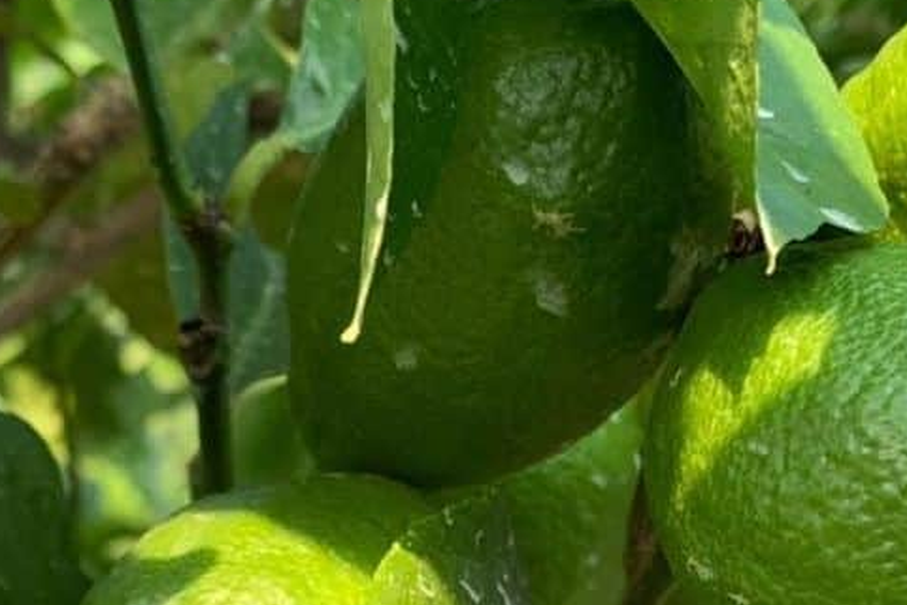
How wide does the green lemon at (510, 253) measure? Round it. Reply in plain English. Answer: About 5 centimeters across.
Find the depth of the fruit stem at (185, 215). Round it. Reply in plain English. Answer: The fruit stem at (185, 215) sits about 48 centimeters away.
